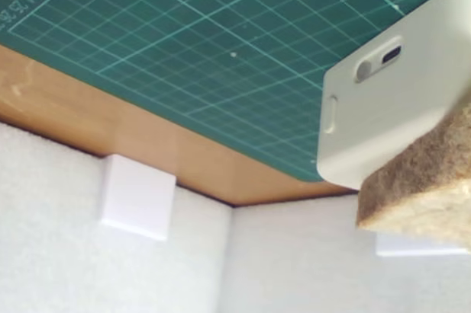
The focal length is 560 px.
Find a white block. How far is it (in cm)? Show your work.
Location: (140, 186)
Endpoints: (126, 230), (145, 165)
Size in pixels = sqrt((145 - 126)^2 + (230 - 165)^2) = 68 px
Physical size: about 6.6 cm
Distance from the camera = focal length * physical size / size in pixels = 560 * 6.6 / 68 = 54.4 cm
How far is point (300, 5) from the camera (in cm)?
26.7
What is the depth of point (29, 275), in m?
0.477
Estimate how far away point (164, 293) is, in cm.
56.2
